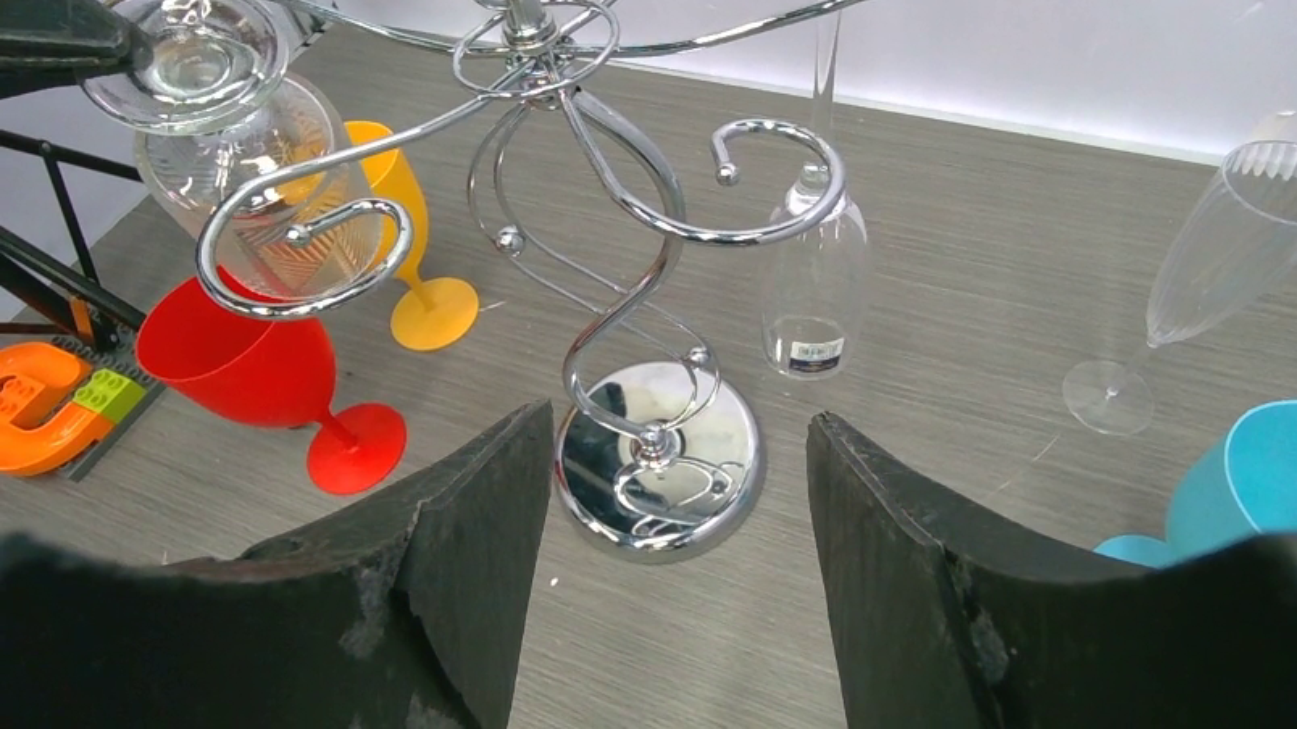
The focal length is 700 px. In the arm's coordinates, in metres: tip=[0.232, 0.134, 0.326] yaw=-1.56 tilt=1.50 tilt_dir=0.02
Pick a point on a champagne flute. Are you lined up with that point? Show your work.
Champagne flute: at (1284, 192)
Going straight down, the gripper lands at: (743, 686)
Offset right in the picture ~ 0.277 m
Offset up in the picture ~ 0.179 m
Picture right, in the arm's axes = (cos(yaw), sin(yaw)) = (cos(-1.56), sin(-1.56)) = (0.011, -1.000)
Picture up, in the arm's axes = (-sin(yaw), cos(yaw)) = (1.000, 0.011)
Move = offset right * picture right + offset up * picture up = 0.277 * (0.011, -1.000) + 0.179 * (1.000, 0.011) = (0.182, -0.275) m
Goal = tip + move = (0.232, 0.134) + (0.182, -0.275) = (0.414, -0.141) m
Distance to move = sqrt(0.182**2 + (-0.275)**2) = 0.330 m
Lined up (within 0.02 m)? 0.330 >= 0.02, so no
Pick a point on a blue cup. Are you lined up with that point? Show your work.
Blue cup: at (1280, 479)
Going straight down, the gripper lands at: (743, 686)
Offset right in the picture ~ 0.260 m
Offset up in the picture ~ 0.063 m
Picture right, in the arm's axes = (cos(yaw), sin(yaw)) = (cos(-1.56), sin(-1.56)) = (0.011, -1.000)
Picture up, in the arm's axes = (-sin(yaw), cos(yaw)) = (1.000, 0.011)
Move = offset right * picture right + offset up * picture up = 0.260 * (0.011, -1.000) + 0.063 * (1.000, 0.011) = (0.066, -0.259) m
Goal = tip + move = (0.232, 0.134) + (0.066, -0.259) = (0.298, -0.125) m
Distance to move = sqrt(0.066**2 + (-0.259)**2) = 0.267 m
Lined up (within 0.02 m)? 0.267 >= 0.02, so no
